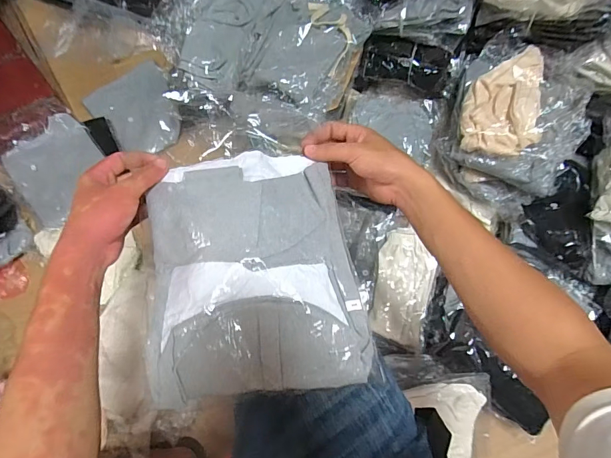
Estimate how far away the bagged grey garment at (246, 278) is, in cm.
40.9
